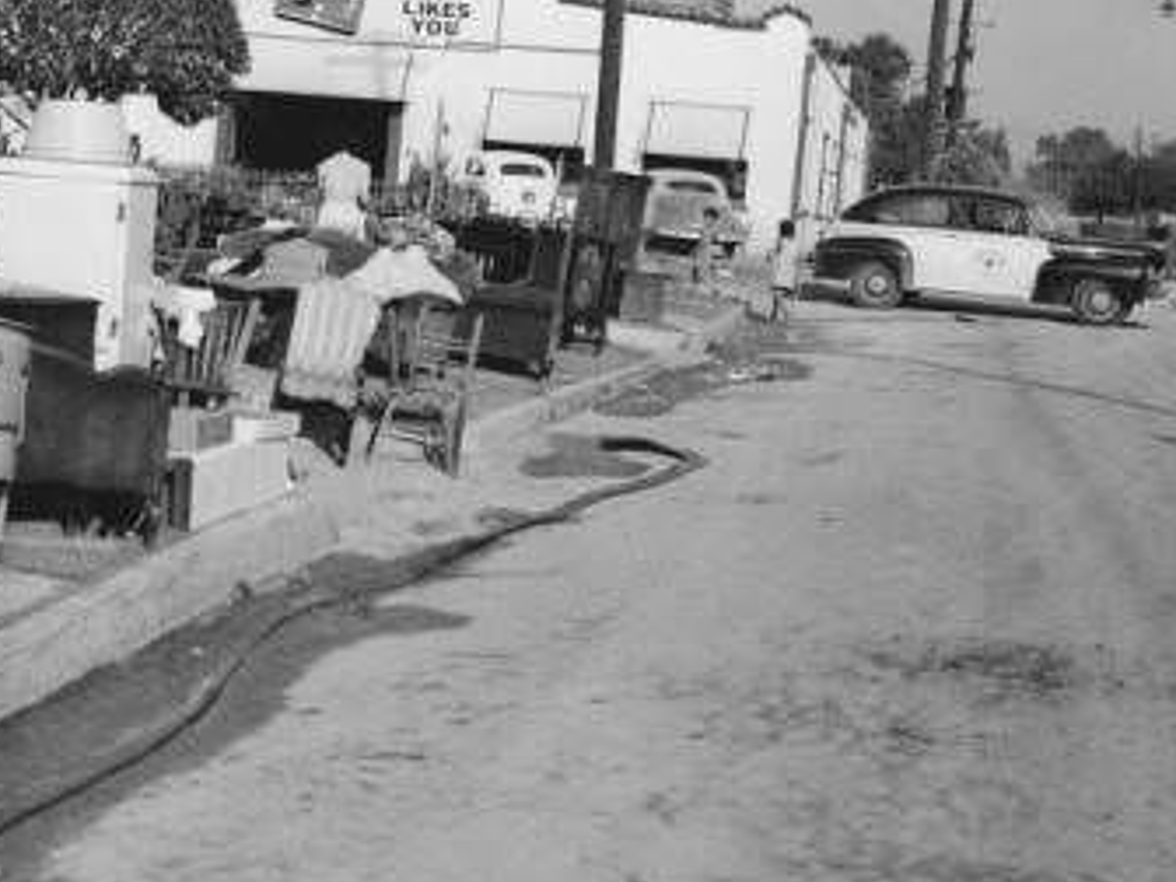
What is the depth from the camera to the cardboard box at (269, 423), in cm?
1131.2
